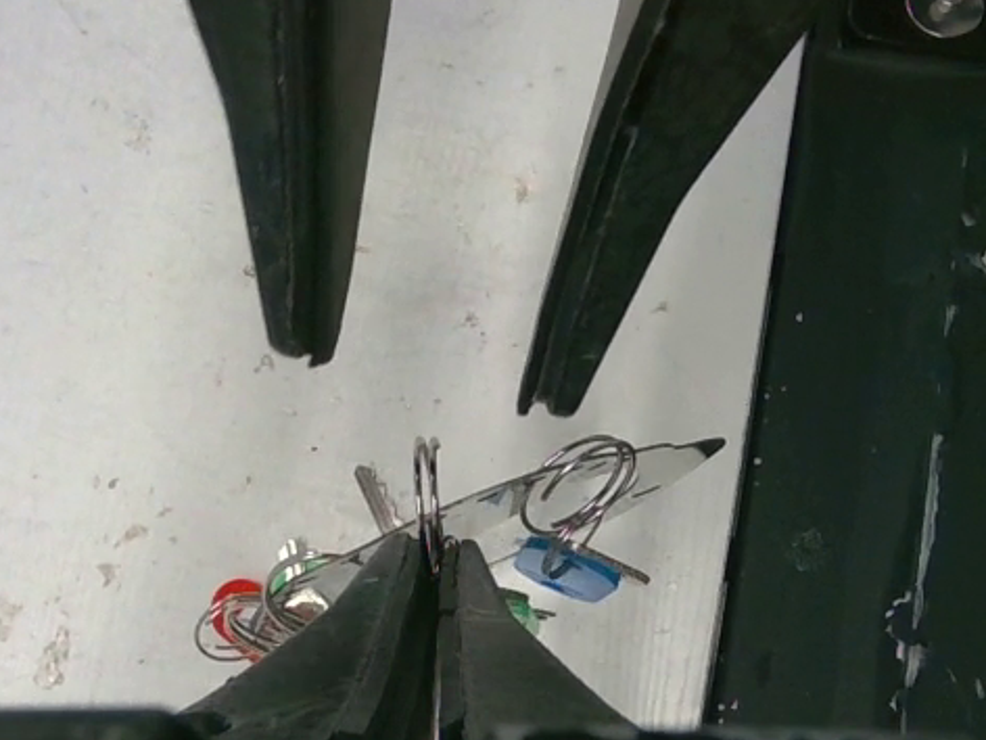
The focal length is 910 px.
- To slide the black base plate at column 945, row 463 toward the centre of the photo, which side of it should I push, right or left?
- Right.
- Measuring sideways from the black base plate at column 945, row 463, which edge of the frame, left or right, could a ruler reach in the shortest distance?
- Right.
- Ignoring the half of the frame that the red tag at column 239, row 588 is missing from, which half remains to look at, left or right?
- Left.
